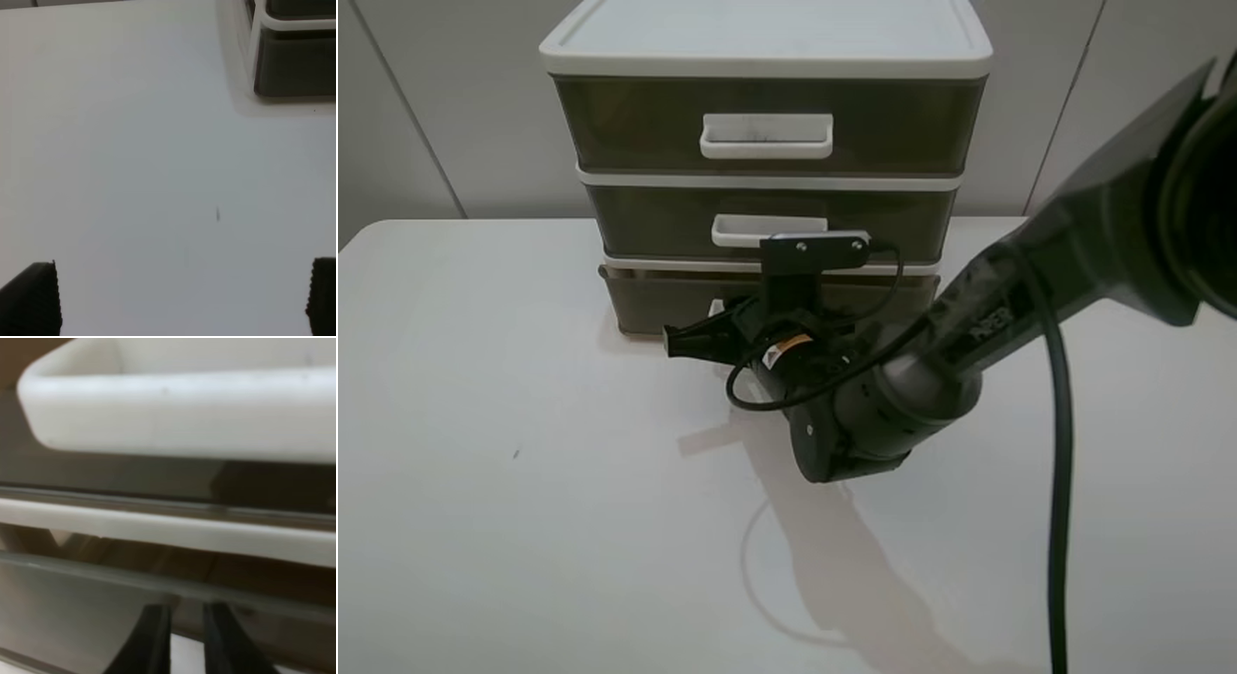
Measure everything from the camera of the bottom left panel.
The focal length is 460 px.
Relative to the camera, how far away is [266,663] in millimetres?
86

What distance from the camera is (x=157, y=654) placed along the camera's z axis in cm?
9.0

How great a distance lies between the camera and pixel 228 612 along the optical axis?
0.356 feet

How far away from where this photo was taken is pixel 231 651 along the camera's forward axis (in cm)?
9.0

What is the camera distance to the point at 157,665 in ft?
0.29

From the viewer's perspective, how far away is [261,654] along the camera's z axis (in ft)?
0.29

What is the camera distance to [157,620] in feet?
0.34

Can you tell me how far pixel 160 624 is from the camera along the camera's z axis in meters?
0.10

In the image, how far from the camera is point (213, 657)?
0.10 m
